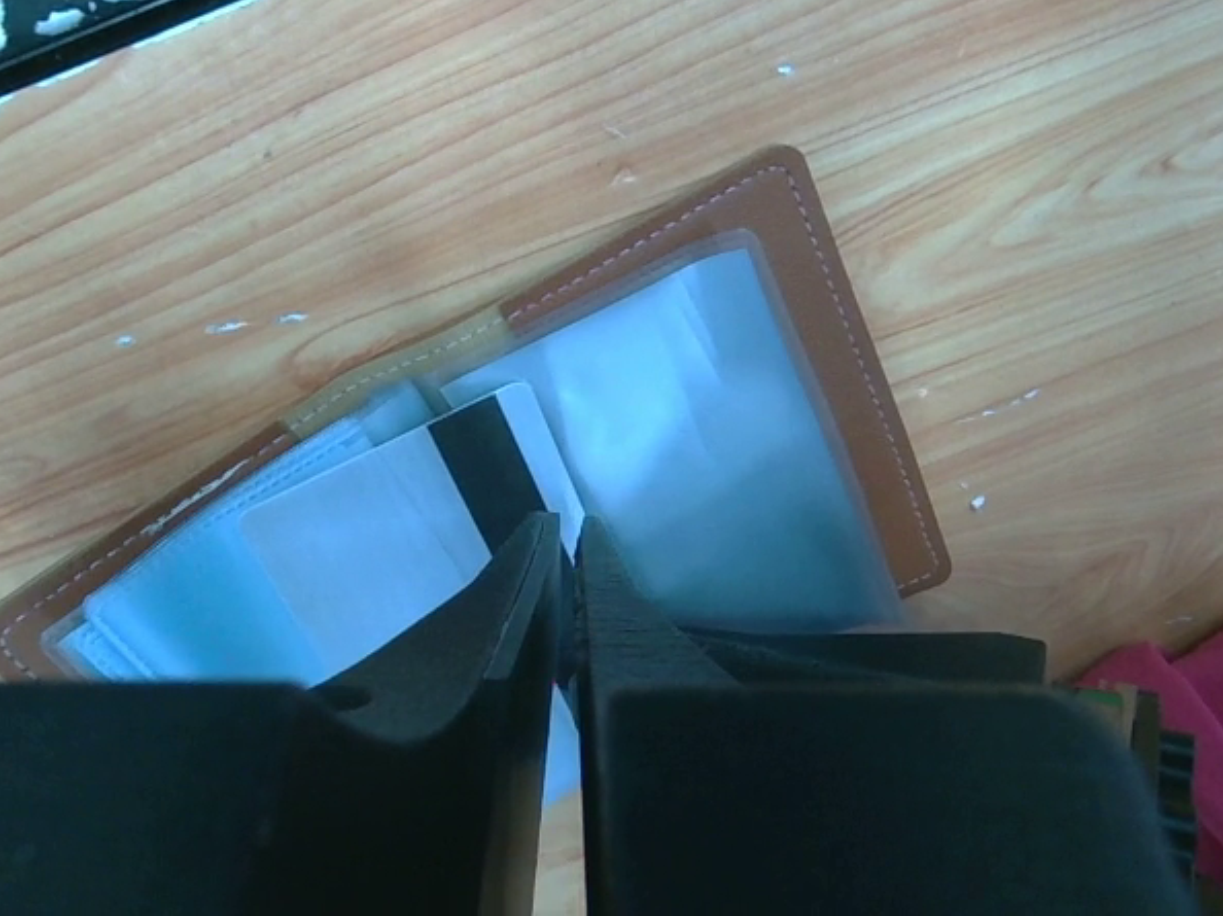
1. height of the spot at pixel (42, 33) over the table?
0.000 m
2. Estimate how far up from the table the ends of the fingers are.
0.024 m
